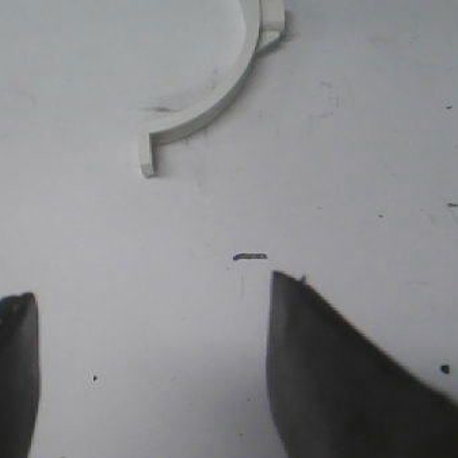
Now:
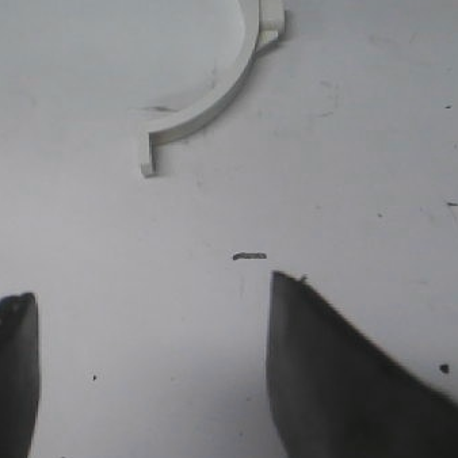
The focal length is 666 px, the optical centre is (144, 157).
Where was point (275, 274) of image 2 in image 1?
[276, 274]
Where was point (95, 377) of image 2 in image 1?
[95, 377]
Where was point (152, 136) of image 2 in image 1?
[153, 136]
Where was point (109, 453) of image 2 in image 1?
[108, 453]
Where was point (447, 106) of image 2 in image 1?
[448, 107]
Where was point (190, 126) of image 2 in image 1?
[190, 126]
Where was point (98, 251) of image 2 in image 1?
[98, 251]
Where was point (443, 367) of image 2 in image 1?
[444, 368]
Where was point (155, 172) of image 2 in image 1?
[155, 172]
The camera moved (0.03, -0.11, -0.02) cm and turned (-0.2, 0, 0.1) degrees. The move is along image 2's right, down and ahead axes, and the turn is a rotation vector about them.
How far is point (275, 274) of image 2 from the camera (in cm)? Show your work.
Same point in image 1: (276, 274)
Lens distortion: small
With the camera's turn undone = (276, 274) rotated by (0.2, 0, -0.1) degrees = (276, 271)
Disparity in y = 271 - 274 = -3 px, too small to triangulate
Depth by eye: about 29.9 cm
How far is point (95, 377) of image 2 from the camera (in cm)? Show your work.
Same point in image 1: (95, 377)
Lens distortion: small
With the camera's turn undone = (95, 377) rotated by (0.2, 0, -0.1) degrees = (95, 375)
Disparity in y = 375 - 377 = -2 px, too small to triangulate
Depth by eye: about 29.3 cm
